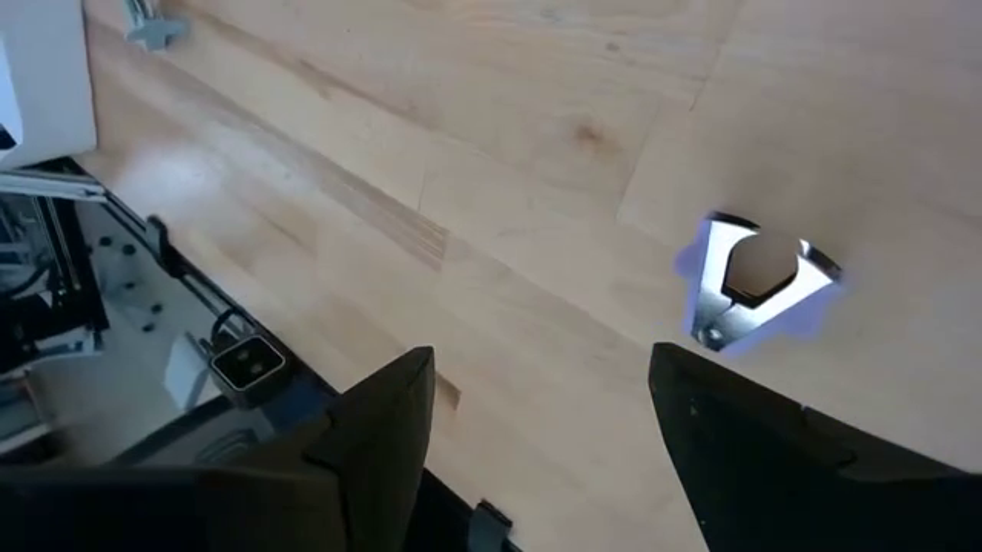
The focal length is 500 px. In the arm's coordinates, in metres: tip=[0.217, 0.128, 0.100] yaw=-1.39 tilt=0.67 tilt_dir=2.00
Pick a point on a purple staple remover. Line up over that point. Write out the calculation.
Purple staple remover: pixel (715, 293)
Going straight down, the gripper lands at: (690, 226)
Gap right in the image ≈ 0.017 m
Gap up in the image ≈ -0.015 m
Image right, in the arm's axes = (cos(yaw), sin(yaw)) = (cos(-1.39), sin(-1.39)) = (0.180, -0.984)
Image up, in the arm's axes = (-sin(yaw), cos(yaw)) = (0.984, 0.180)
Move = gap right × image right + gap up × image up = 0.017 × (0.180, -0.984) + (-0.015) × (0.984, 0.180) = (-0.012, -0.019) m
New position = tip + move = (0.217, 0.128) + (-0.012, -0.019) = (0.205, 0.109) m
Distance to move = √((-0.012)² + (-0.019)²) = 0.022 m
Lined up to begin with (within 0.02 m)? 0.022 ≥ 0.02, so no
